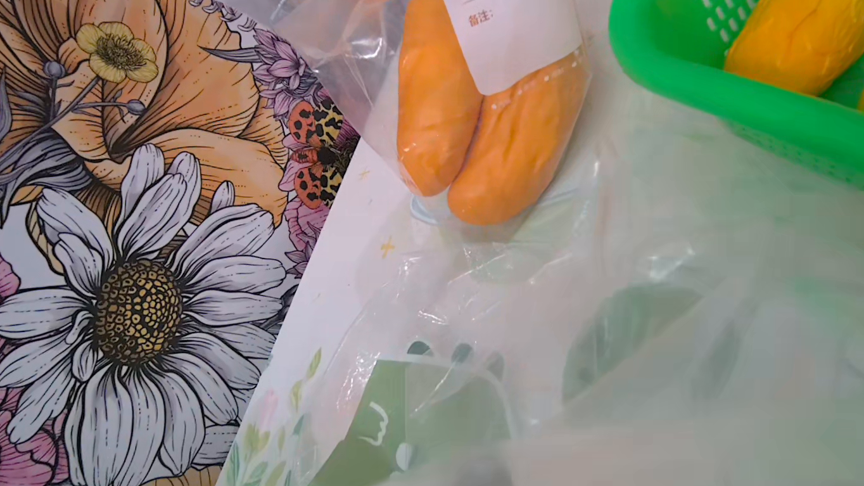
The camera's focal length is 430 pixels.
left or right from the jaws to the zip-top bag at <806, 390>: Right.
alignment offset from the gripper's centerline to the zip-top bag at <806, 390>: 0.14 meters right; 0.05 meters down.
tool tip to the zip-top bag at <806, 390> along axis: 0.08 meters.
